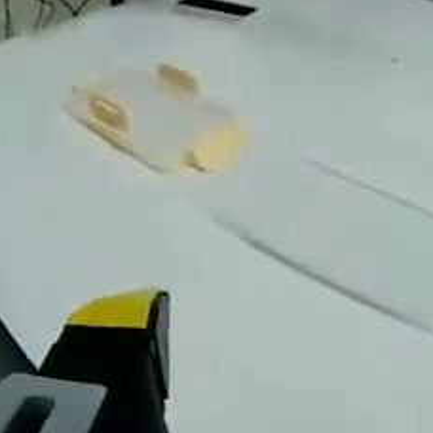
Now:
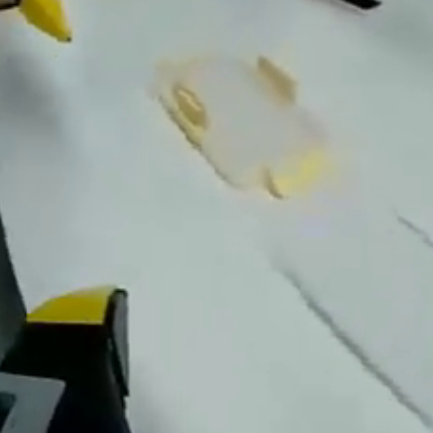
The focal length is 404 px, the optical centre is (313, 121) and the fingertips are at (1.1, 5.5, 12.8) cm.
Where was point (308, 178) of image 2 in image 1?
[228, 151]
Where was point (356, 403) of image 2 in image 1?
[323, 312]
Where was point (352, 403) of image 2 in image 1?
[319, 313]
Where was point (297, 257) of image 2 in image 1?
[235, 214]
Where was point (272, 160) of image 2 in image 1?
[192, 143]
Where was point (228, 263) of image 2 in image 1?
[173, 230]
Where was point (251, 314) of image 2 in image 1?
[205, 266]
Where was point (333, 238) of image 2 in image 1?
[262, 192]
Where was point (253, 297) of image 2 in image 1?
[203, 252]
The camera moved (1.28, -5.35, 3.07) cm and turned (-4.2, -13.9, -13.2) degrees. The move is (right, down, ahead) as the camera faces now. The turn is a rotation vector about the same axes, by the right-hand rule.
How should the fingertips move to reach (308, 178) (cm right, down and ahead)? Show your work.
Same point in image 1: (228, 151)
Lens distortion: small
Corrected for the turn = (228, 151) rotated by (4.2, 13.9, 13.2) degrees = (325, 113)
Parallax in y = 113 - 178 = -65 px
Pixels from centre = 113 - 121 = -8 px
Depth = (focal length * move down - pixels from centre * move ahead) / parallax = (404 * (-5.35) - (-8) * 3.07) / (-65) = (-2161.4 - (-24.56)) / (-65) = -2136.84 / (-65) = 32.9 cm
Right of the camera = (x - centre x) * depth / focal length = (308 - 313) * 32.9 / 404 = -0.4 cm
Down from the camera = (y - centre y) * depth / focal length = (178 - 121) * 32.9 / 404 = 4.6 cm
From the fingertips = (right, down, depth) - fingertips = (-0.4, 4.6, 32.9) - (1.1, 5.5, 12.8) = (-1.5, -0.9, 20.1) cm
Is that point where the fingertips would close? no
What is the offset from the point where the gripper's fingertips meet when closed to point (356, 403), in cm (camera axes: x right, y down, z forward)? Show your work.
Same point in image 1: (323, 312)
Lens distortion: too large to triangulate
Depth ≈ 19.1 cm
Right of the camera ≈ 2.4 cm
Down from the camera ≈ 16.3 cm
From the fingertips = (right, down, depth) - fingertips = (2.4, 16.3, 19.1) - (1.1, 5.5, 12.8) = (1.3, 10.8, 6.3) cm
Is that point where the fingertips would close? no
